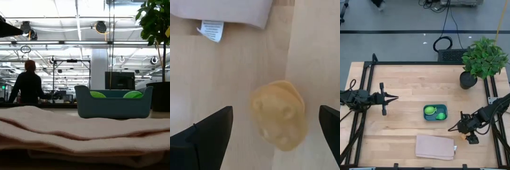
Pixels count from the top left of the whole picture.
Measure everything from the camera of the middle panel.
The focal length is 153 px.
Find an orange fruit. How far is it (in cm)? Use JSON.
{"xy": [279, 115], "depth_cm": 12.1}
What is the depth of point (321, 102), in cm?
13.9
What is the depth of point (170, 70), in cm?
18.5
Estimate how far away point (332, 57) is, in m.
0.132
